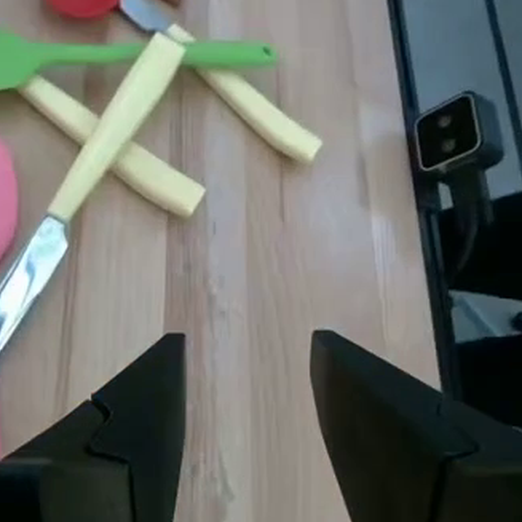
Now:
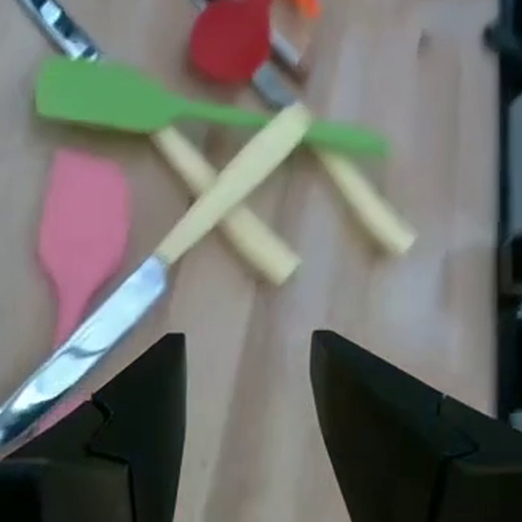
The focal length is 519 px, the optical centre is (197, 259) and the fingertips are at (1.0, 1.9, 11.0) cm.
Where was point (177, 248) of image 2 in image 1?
[71, 203]
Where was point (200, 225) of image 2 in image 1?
[91, 174]
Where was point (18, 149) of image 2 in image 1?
out of view
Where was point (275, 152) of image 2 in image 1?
[155, 84]
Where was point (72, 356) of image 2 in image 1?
out of view
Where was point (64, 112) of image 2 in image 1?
out of view
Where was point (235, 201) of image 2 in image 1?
[123, 142]
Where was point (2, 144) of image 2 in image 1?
out of view
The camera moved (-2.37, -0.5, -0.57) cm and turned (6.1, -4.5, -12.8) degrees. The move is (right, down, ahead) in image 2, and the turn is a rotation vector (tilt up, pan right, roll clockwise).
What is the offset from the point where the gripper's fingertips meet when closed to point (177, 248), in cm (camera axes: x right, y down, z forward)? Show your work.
Same point in image 1: (71, 203)
Lens distortion: small
Without the rotation = (71, 203) rotated by (-6.1, 4.5, 12.8) degrees = (123, 237)
Disparity in x = 123 − 177 = -54 px
Pixels from centre = 123 − 197 = -74 px
Depth = (focal length × move right − pixels from centre × move ahead) / disparity = (519 × (-2.37) − (-74) × (-0.57)) / (-54) = (-1230.03 − 42.18) / (-54) = -1272.21 / (-54) = 23.6 cm
Right of the camera = (x − centre x) × depth / focal length = (177 − 197) × 23.6 / 519 = -0.9 cm
Down from the camera = (y − centre y) × depth / focal length = (248 − 259) × 23.6 / 519 = -0.5 cm
From the fingertips = (right, down, depth) − fingertips = (-0.9, -0.5, 23.6) − (1.0, 1.9, 11.0) = (-1.9, -2.4, 12.6) cm
Between the fingers? no
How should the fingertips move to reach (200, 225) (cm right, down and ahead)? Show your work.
Same point in image 1: (91, 174)
Lens distortion: small
Without the rotation = (91, 174) rotated by (-6.1, 4.5, 12.8) degrees = (148, 214)
Disparity in x = 148 − 200 = -52 px
Pixels from centre = 148 − 197 = -49 px
Depth = (focal length × move right − pixels from centre × move ahead) / disparity = (519 × (-2.37) − (-49) × (-0.57)) / (-52) = (-1230.03 − 27.93) / (-52) = -1257.96 / (-52) = 24.2 cm
Right of the camera = (x − centre x) × depth / focal length = (200 − 197) × 24.2 / 519 = 0.1 cm
Down from the camera = (y − centre y) × depth / focal length = (225 − 259) × 24.2 / 519 = -1.6 cm
From the fingertips = (right, down, depth) − fingertips = (0.1, -1.6, 24.2) − (1.0, 1.9, 11.0) = (-0.9, -3.5, 13.2) cm
Between the fingers? no
